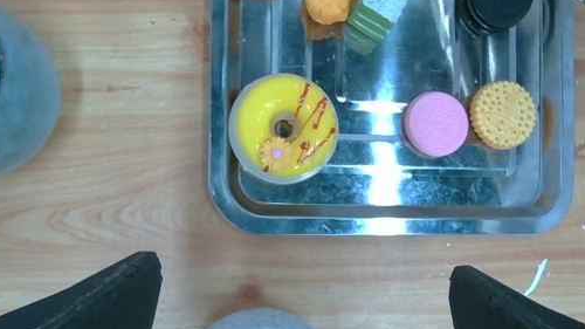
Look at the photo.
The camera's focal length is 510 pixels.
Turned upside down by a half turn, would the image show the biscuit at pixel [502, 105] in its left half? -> Yes.
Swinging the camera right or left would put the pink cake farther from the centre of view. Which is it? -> Left.
